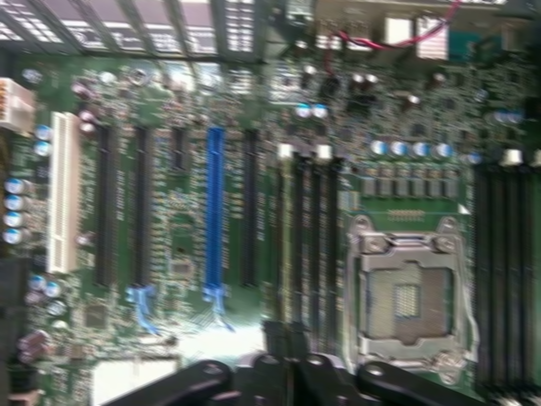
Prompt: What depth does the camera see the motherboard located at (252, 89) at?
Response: 209 mm

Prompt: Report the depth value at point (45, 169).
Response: 192 mm

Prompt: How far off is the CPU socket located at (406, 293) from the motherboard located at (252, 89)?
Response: 156 mm

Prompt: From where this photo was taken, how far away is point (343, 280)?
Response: 207 mm

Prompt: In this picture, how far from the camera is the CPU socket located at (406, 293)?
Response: 208 mm

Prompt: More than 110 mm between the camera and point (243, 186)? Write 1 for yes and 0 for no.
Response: 1

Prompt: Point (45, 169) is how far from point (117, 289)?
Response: 80 mm

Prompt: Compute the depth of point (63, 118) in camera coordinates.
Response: 185 mm

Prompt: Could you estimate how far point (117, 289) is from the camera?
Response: 197 mm

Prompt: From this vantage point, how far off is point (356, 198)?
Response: 211 mm

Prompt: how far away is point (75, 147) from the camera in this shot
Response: 191 mm

